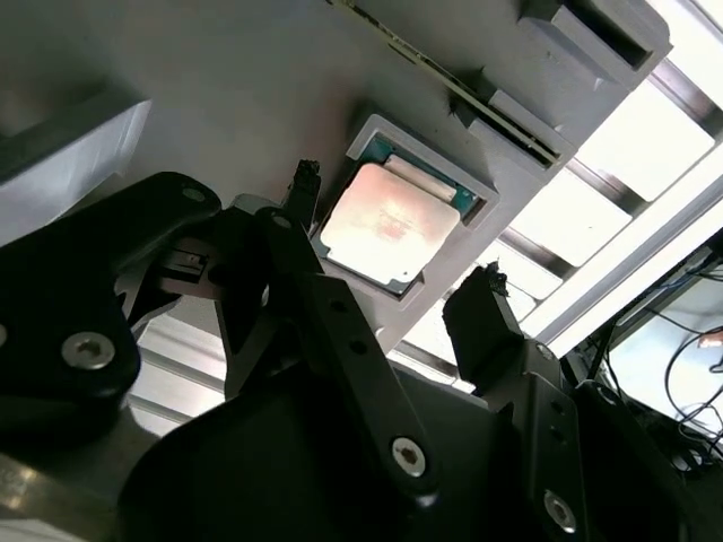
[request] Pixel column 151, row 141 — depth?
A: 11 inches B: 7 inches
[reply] B: 7 inches
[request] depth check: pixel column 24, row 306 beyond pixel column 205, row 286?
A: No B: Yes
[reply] A: No
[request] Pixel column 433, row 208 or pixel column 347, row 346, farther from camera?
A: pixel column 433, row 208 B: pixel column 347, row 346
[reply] A: pixel column 433, row 208
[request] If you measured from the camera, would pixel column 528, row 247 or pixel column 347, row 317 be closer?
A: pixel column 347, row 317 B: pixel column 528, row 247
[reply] A: pixel column 347, row 317
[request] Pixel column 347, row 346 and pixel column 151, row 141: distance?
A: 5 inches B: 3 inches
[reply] A: 5 inches
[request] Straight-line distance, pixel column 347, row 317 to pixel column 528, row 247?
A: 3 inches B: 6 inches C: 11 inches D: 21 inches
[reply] B: 6 inches
